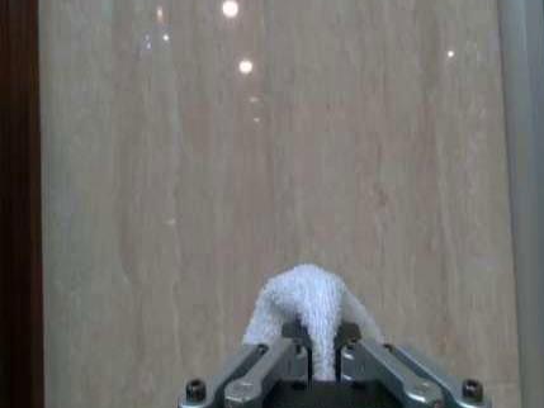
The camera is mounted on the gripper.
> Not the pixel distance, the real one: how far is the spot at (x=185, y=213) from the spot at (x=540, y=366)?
I get 38.2 cm.
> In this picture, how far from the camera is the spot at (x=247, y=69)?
The camera is 44.1 cm from the spot at (x=247, y=69).
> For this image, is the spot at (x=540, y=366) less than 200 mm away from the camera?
no
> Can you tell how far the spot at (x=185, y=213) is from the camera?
About 43.6 cm.
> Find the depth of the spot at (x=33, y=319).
Depth: 41.7 cm.
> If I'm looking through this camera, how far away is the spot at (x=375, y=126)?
Close to 43.7 cm.
